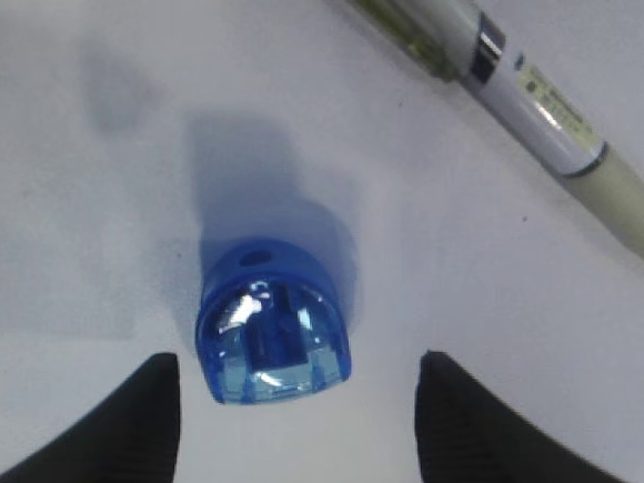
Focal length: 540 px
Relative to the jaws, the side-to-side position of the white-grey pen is 5.0 cm to the right.
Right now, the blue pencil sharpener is 1.5 cm from the gripper tips.
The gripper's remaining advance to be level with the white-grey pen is 1.8 cm.
